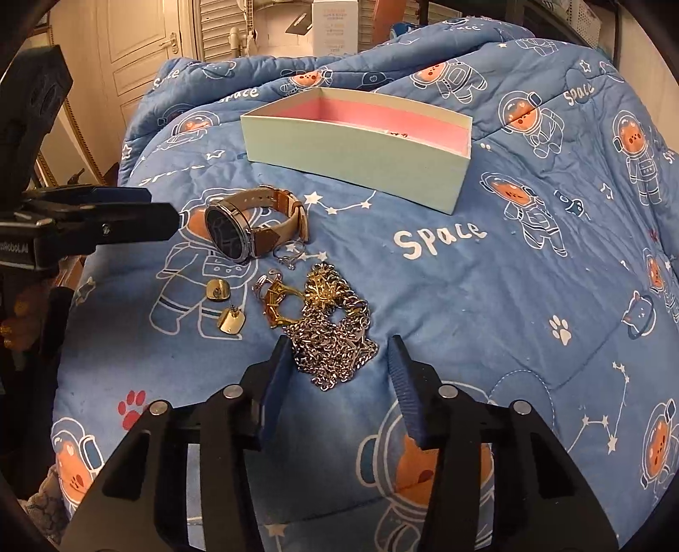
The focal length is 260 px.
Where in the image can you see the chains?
[335, 336]

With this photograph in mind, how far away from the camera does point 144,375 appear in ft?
0.307

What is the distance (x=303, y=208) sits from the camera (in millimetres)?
163

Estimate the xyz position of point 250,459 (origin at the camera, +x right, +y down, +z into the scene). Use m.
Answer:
(-0.035, 0.074, 0.081)

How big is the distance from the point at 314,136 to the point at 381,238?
0.330ft

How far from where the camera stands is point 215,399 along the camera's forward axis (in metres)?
0.068

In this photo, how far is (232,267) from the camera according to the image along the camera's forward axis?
5.67 inches

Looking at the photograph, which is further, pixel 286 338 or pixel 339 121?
pixel 339 121

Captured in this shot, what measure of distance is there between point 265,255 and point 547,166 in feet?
1.175

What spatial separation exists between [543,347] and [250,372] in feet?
0.512

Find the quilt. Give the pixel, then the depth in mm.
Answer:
(488, 297), 135 mm

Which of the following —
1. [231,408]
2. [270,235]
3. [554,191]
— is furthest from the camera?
[554,191]

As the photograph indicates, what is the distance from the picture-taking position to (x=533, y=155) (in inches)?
9.72

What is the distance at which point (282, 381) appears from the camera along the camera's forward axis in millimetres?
93

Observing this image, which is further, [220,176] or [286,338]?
[220,176]

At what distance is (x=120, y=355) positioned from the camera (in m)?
0.097

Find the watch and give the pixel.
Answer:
(251, 221)

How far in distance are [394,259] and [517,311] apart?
8.5 centimetres

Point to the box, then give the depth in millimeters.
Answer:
[361,145], 175 millimeters

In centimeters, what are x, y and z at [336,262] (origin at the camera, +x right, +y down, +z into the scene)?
(-0.1, -0.7, 14.9)

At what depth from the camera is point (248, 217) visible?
171 mm
